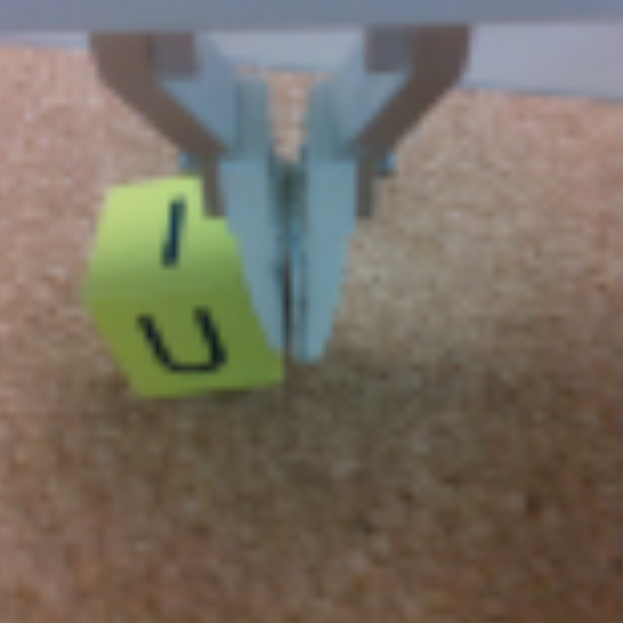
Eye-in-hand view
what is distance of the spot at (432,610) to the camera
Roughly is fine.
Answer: 6 inches
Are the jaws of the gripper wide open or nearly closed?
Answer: The jaws of the gripper are nearly closed.
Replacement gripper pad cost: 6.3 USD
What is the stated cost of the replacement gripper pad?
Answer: 6.3 USD
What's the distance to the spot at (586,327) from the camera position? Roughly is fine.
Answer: 8 inches
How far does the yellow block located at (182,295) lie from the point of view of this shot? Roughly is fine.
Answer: 6 inches
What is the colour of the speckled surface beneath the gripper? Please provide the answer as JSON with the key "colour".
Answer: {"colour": "brown"}
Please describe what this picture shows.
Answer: The picture shows a robotic gripper above a speckled brown surface, beside a yellow-green block with dark markings on its faces.
